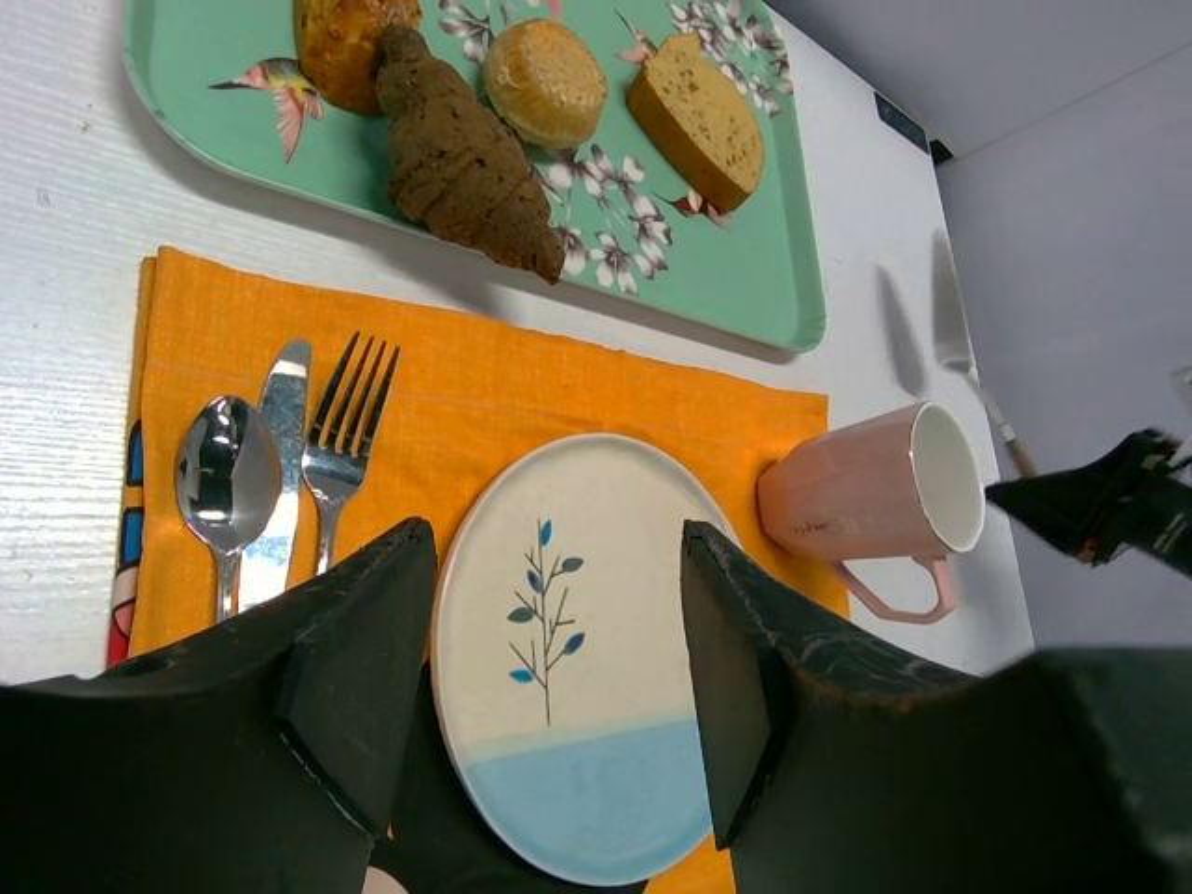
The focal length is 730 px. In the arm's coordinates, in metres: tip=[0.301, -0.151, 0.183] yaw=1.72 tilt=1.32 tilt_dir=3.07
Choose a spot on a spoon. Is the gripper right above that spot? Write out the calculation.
Spoon: pixel (230, 470)
Where the gripper would land: (282, 615)
Gap right in the image ≈ -0.030 m
Gap up in the image ≈ 0.046 m
Image right, in the arm's axes = (cos(yaw), sin(yaw)) = (cos(1.72), sin(1.72)) = (-0.149, 0.989)
Image up, in the arm's axes = (-sin(yaw), cos(yaw)) = (-0.989, -0.149)
Move = gap right · image right + gap up · image up = -0.030 · (-0.149, 0.989) + 0.046 · (-0.989, -0.149) = (-0.041, -0.037) m
Goal = tip + move = (0.301, -0.151) + (-0.041, -0.037) = (0.260, -0.188) m
Distance to move = √((-0.041)² + (-0.037)²) = 0.055 m
Lined up (within 0.02 m)? 0.055 ≥ 0.02, so no
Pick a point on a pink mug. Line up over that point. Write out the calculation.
Pink mug: pixel (887, 485)
Where the gripper would land: (282, 615)
Gap right in the image ≈ 0.270 m
Gap up in the image ≈ 0.084 m
Image right, in the arm's axes = (cos(yaw), sin(yaw)) = (cos(1.72), sin(1.72)) = (-0.149, 0.989)
Image up, in the arm's axes = (-sin(yaw), cos(yaw)) = (-0.989, -0.149)
Move = gap right · image right + gap up · image up = 0.270 · (-0.149, 0.989) + 0.084 · (-0.989, -0.149) = (-0.123, 0.255) m
Goal = tip + move = (0.301, -0.151) + (-0.123, 0.255) = (0.178, 0.104) m
Distance to move = √((-0.123)² + 0.255²) = 0.283 m
Lined up to begin with (within 0.02 m)? 0.283 ≥ 0.02, so no
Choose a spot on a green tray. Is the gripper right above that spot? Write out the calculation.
Green tray: pixel (738, 274)
Where the gripper would land: (282, 615)
Gap right in the image ≈ 0.269 m
Gap up in the image ≈ 0.256 m
Image right, in the arm's axes = (cos(yaw), sin(yaw)) = (cos(1.72), sin(1.72)) = (-0.149, 0.989)
Image up, in the arm's axes = (-sin(yaw), cos(yaw)) = (-0.989, -0.149)
Move = gap right · image right + gap up · image up = 0.269 · (-0.149, 0.989) + 0.256 · (-0.989, -0.149) = (-0.293, 0.228) m
Goal = tip + move = (0.301, -0.151) + (-0.293, 0.228) = (0.008, 0.077) m
Distance to move = √((-0.293)² + 0.228²) = 0.371 m
Lined up (within 0.02 m)? 0.371 ≥ 0.02, so no
